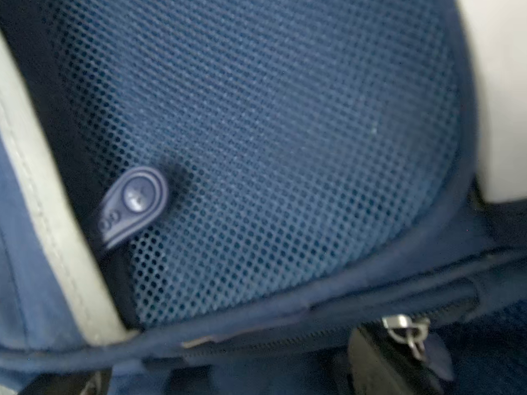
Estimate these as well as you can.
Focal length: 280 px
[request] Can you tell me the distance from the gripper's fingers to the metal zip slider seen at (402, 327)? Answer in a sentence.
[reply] The metal zip slider seen at (402, 327) sits 53 millimetres from the gripper's fingertips.
